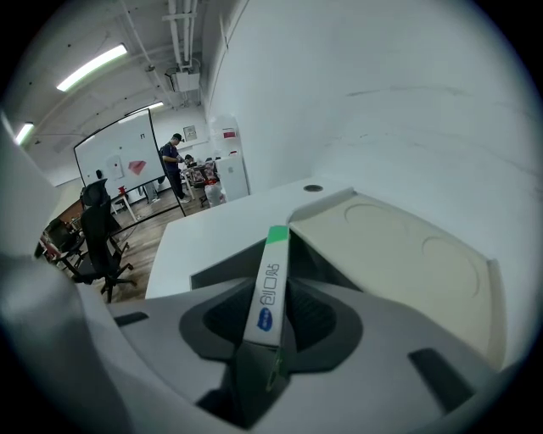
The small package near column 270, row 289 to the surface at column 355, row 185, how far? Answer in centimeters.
42.8 centimetres

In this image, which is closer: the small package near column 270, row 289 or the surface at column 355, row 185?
the small package near column 270, row 289

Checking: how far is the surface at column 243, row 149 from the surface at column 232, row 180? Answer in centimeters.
35.2 centimetres

